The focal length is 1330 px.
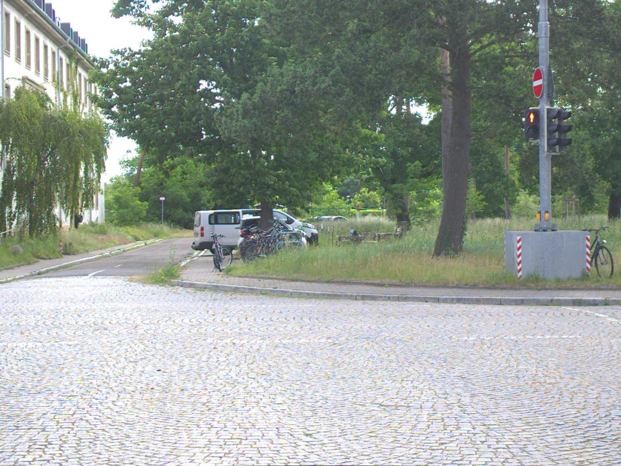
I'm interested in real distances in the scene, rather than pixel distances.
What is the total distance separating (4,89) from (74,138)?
509 centimetres

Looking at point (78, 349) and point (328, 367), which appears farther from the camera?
point (78, 349)

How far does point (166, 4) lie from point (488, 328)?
1291 inches

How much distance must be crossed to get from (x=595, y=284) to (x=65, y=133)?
34.3 metres

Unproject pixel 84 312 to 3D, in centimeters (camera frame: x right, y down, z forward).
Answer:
(-354, 123, 2087)

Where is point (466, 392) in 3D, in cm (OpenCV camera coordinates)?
(135, 137, 1153)

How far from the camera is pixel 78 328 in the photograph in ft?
58.6

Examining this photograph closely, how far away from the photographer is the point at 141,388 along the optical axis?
38.3ft

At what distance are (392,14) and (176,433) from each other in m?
21.0

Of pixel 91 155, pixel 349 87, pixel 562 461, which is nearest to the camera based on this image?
pixel 562 461

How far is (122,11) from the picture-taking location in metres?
46.1

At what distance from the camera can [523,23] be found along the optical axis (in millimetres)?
31485

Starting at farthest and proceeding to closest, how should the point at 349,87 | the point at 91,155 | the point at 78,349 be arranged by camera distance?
1. the point at 91,155
2. the point at 349,87
3. the point at 78,349

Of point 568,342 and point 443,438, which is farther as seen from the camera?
point 568,342

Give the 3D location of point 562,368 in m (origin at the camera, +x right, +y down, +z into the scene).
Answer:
(2.51, 1.34, 13.23)

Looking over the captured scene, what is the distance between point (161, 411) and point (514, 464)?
128 inches

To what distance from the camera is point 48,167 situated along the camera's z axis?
186 ft

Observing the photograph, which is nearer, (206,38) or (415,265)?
(415,265)

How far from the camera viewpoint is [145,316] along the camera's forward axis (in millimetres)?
19929

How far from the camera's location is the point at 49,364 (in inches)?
540

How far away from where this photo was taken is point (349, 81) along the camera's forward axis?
96.1 feet

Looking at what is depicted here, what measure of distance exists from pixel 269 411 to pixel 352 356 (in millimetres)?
4071

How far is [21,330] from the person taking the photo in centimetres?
1768
